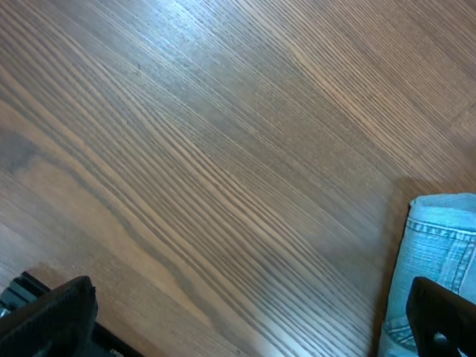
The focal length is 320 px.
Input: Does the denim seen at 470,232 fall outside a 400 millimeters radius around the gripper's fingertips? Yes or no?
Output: No.
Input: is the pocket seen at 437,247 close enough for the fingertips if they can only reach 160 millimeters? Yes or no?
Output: No.
